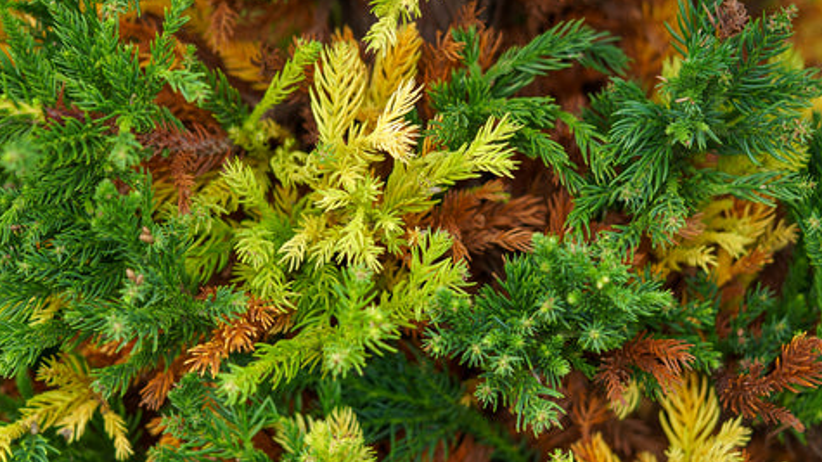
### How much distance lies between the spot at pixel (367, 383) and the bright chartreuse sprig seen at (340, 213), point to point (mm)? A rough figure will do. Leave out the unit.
63

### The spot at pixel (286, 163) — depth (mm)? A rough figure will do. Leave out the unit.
432

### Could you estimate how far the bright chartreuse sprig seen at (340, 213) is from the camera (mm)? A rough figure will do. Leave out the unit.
424

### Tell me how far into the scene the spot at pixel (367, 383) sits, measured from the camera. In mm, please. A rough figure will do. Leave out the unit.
443

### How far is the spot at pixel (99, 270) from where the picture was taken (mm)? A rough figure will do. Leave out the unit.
409

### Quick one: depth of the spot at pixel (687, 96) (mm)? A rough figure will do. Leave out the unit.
401

